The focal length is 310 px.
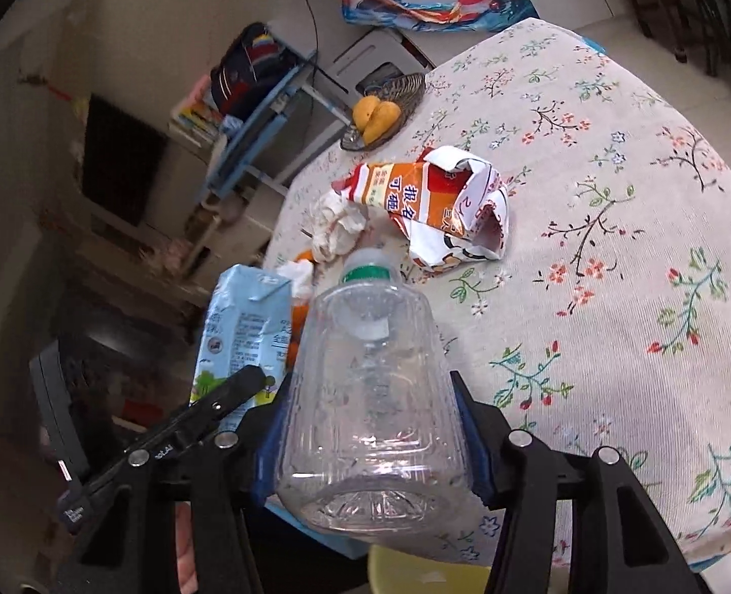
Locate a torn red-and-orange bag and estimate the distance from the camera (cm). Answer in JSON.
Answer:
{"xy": [439, 205], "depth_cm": 18.5}

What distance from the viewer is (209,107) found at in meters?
1.237

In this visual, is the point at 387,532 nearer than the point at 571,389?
Yes

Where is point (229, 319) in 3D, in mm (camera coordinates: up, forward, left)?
(-14, 190, 89)

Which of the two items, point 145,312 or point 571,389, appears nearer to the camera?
point 571,389

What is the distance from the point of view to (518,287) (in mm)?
144

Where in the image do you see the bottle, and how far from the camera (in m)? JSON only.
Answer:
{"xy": [373, 393], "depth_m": 0.093}

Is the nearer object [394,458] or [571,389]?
[394,458]

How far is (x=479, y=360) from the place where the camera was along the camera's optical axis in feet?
0.471

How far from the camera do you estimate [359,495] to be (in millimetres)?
73

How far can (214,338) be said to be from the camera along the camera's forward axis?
0.610 ft

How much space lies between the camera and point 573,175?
0.140m

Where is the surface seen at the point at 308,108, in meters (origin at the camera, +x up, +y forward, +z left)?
(0.921, 1.316, 0.282)

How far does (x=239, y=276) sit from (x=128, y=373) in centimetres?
398.3

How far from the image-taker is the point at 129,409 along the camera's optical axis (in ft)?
8.569

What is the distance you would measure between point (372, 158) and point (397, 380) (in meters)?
0.313

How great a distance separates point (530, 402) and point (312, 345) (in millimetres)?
93

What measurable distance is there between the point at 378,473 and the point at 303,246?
12.91 inches

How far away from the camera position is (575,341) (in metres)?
0.109
